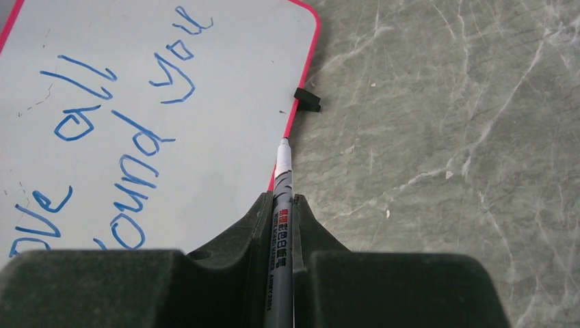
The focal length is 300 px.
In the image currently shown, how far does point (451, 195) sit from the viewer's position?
0.300 m

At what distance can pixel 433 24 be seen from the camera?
1.149ft

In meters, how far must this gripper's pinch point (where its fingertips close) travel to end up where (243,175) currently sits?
0.193

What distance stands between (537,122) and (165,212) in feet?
1.279

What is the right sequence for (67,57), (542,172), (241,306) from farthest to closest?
(67,57) > (542,172) > (241,306)

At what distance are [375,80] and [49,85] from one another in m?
0.356

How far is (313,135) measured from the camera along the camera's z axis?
1.206ft

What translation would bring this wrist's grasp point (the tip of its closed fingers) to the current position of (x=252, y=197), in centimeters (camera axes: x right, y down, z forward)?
(-4.3, 2.0, 18.6)

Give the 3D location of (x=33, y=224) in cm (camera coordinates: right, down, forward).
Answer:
(-26.0, 6.2, 29.2)

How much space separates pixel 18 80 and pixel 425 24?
449mm

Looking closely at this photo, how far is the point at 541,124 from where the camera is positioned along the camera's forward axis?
0.947 feet

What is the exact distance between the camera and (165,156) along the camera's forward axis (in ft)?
1.049

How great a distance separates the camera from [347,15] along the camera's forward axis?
1.290 ft

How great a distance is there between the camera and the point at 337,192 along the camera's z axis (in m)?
0.341

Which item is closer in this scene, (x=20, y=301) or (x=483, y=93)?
(x=20, y=301)

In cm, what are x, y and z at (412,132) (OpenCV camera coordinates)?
(12.9, -3.3, 32.9)

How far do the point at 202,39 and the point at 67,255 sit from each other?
1.138 ft

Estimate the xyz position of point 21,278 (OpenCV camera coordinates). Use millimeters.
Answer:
(-30, 13, 32)

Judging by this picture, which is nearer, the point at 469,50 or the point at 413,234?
the point at 413,234

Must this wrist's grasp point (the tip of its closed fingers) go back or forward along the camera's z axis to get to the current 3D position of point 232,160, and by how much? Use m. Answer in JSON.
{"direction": "forward", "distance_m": 0.184}

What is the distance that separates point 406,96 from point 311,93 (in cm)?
10.9

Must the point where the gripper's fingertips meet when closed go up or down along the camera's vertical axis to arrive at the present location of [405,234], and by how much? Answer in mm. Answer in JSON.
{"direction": "down", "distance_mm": 55}

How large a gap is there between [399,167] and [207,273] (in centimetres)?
30.8

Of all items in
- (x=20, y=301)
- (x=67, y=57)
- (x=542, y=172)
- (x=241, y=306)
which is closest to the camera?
(x=20, y=301)

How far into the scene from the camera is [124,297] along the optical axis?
3.1cm

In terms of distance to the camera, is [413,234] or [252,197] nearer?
[413,234]

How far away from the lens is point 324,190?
13.63 inches
